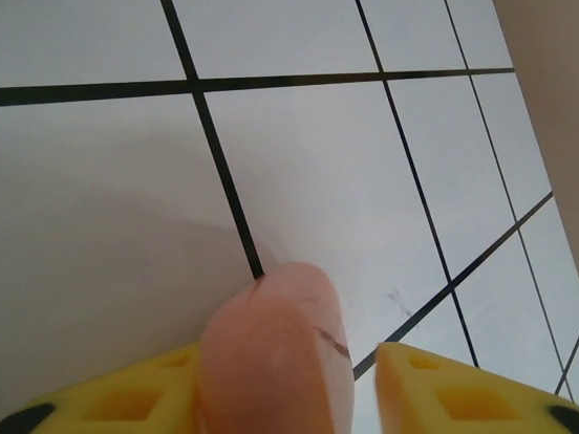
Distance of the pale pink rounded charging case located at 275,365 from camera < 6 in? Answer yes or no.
yes

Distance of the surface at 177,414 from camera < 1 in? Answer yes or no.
no

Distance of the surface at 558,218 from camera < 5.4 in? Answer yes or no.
no

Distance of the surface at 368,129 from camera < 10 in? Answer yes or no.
yes

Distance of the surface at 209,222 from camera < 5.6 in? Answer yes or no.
yes

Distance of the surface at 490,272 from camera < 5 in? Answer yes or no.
no

